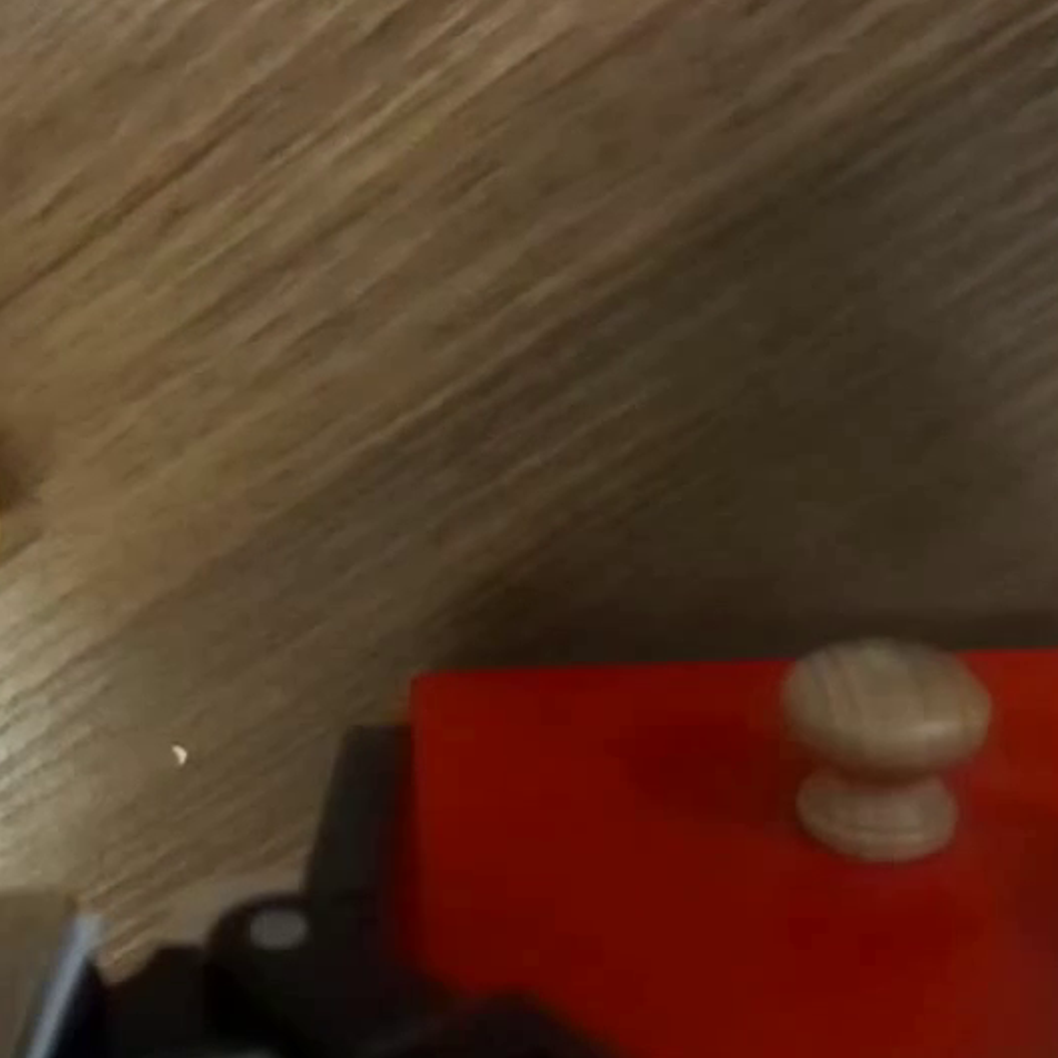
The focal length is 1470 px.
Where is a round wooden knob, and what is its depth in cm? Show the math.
Position in the image: (886, 700)
Edges: (887, 640), (887, 860)
Size in the image = 860 − 640 = 220 px
Actual size ≈ 2.6 cm
Depth = focal length × actual size / size in the image = 1470 × 2.6 / 220 = 17.4 cm
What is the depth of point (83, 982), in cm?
10.7
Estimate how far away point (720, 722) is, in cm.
19.8
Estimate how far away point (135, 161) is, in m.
0.201
